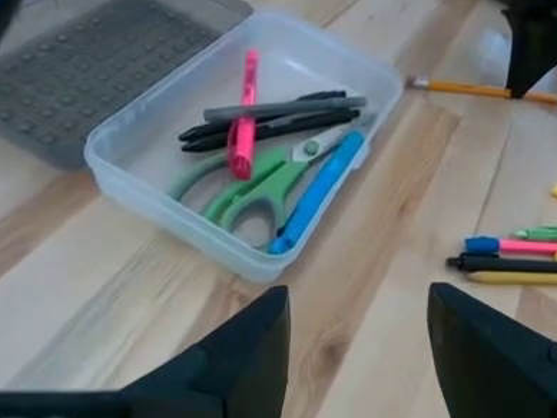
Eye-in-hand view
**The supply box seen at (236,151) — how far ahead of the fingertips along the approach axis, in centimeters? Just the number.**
19.5

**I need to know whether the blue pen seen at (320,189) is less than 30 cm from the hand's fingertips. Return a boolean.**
True

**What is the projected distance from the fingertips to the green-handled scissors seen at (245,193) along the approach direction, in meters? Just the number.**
0.185

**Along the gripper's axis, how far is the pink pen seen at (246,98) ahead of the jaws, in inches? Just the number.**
9.6

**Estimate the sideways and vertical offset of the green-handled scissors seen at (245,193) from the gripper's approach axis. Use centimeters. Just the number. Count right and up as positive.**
-5.9, -2.5

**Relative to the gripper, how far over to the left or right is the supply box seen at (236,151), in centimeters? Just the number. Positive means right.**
-6.5

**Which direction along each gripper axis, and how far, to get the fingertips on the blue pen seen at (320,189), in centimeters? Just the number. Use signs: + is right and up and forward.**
-1.2, -2.3, 19.0

